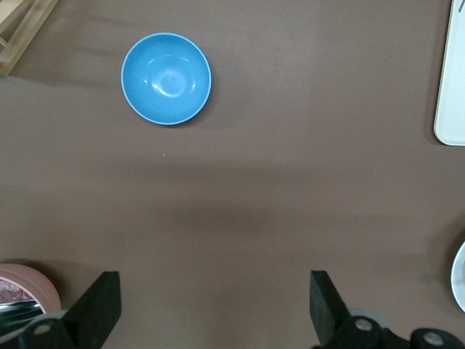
(1) width of the blue bowl?
Solution: 0.135 m
(2) The blue bowl — depth?
Solution: 0.518 m
